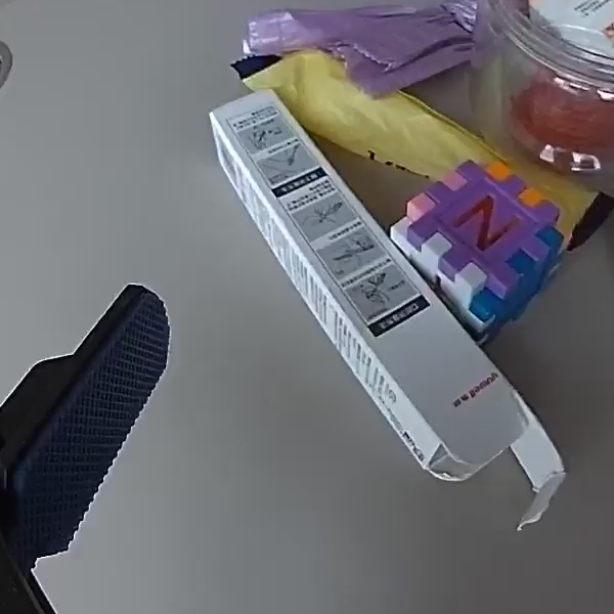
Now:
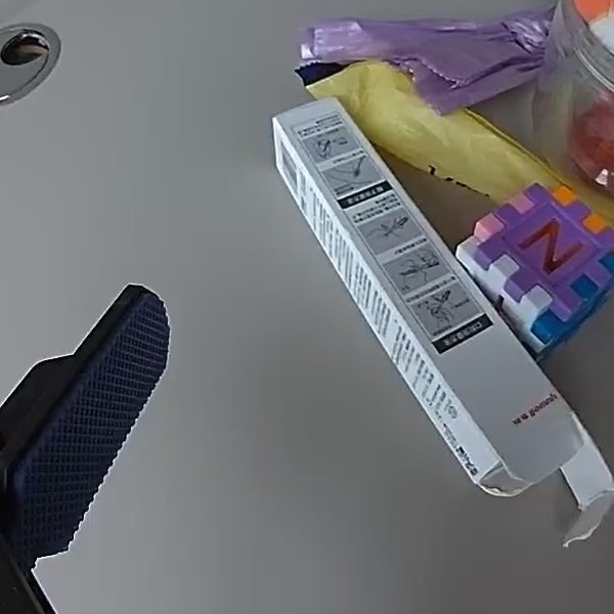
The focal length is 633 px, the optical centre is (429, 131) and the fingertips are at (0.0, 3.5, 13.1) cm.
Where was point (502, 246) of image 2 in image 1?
[435, 225]
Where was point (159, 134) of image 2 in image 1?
[105, 138]
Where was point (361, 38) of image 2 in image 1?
[294, 28]
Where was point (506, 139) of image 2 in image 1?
[442, 119]
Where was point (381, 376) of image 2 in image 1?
[326, 363]
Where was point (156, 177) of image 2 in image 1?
[103, 181]
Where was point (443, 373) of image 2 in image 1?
[379, 356]
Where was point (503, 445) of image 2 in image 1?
[444, 428]
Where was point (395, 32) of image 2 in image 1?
[331, 20]
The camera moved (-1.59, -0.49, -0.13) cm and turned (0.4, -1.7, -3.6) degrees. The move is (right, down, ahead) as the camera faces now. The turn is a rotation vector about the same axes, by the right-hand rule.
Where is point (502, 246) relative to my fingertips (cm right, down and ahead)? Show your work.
Match in image 1: (435, 225)
Lens distortion: small
With the camera's turn undone = (435, 225) rotated by (-0.4, 1.7, 3.6) degrees = (448, 230)
Disparity in x = 448 - 502 = -54 px
Pixels from centre = 448 - 429 = 19 px
Depth = (focal length · move right - pixels from centre · move ahead) / disparity = (633 · (-1.59) - 19 · (-0.13)) / (-54) = (-1006.47 - (-2.47)) / (-54) = -1004 / (-54) = 18.6 cm
Right of the camera = (x - centre x) · depth / focal length = (502 - 429) · 18.6 / 633 = 2.1 cm
Down from the camera = (y - centre y) · depth / focal length = (246 - 131) · 18.6 / 633 = 3.4 cm
Offset = (right, down, depth) - fingertips = (2.1, 3.4, 18.6) - (0.0, 3.5, 13.1) = (2.1, -0.1, 5.5) cm
Between the fingers? no
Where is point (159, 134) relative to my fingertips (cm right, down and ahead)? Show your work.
Match in image 1: (105, 138)
Lens distortion: too large to triangulate
Depth by eye ≈ 24.3 cm
Right of the camera ≈ -11.1 cm
Down from the camera ≈ 0.1 cm
Offset = (right, down, depth) - fingertips = (-11.1, 0.1, 24.3) - (0.0, 3.5, 13.1) = (-11.1, -3.4, 11.2) cm
Between the fingers? no
